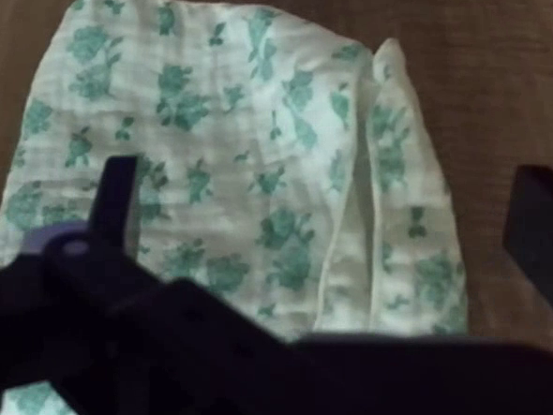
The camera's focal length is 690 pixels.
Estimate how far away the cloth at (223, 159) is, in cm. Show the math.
Physical size ≈ 14.0 cm
Opposite edges: (26, 110), (454, 217)
Size in pixels = √((454 − 26)² + (217 − 110)²) = 441 px
Distance from the camera = focal length × physical size ÷ size in pixels = 690 × 14.0 ÷ 441 = 21.9 cm
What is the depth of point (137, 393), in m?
0.098
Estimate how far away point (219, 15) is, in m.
0.255
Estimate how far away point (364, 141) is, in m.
0.197
